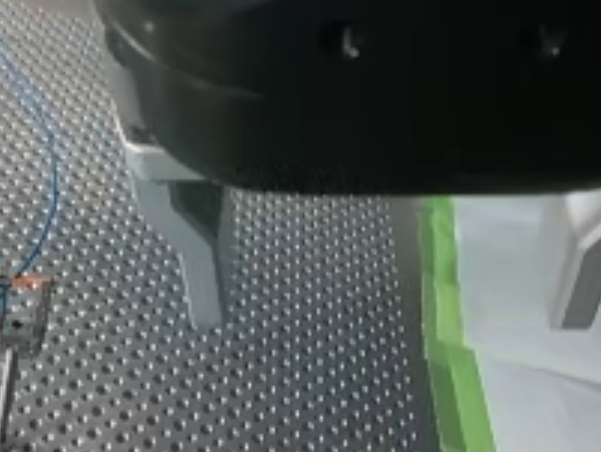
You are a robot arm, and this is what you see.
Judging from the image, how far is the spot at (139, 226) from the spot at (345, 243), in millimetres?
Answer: I'd say 203 mm.
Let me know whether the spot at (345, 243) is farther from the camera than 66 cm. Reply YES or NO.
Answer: YES
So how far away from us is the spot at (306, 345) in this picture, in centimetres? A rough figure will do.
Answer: Roughly 77 cm from the viewpoint.
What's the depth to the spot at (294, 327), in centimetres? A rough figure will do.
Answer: 78 cm or so.
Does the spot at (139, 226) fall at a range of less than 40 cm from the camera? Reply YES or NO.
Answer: NO
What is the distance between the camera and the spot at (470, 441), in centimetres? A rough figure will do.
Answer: The spot at (470, 441) sits about 74 cm away.
